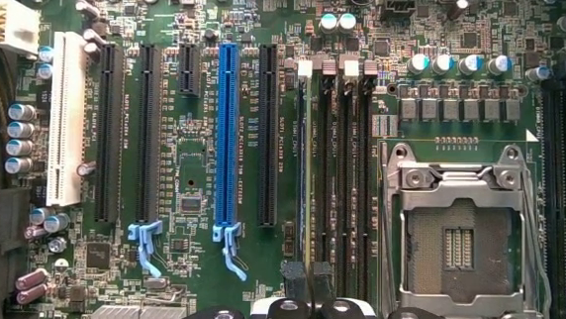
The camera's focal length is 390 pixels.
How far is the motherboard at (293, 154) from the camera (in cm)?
20.0
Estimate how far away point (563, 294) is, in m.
0.190
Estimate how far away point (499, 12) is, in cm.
20.2
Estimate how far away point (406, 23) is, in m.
0.203
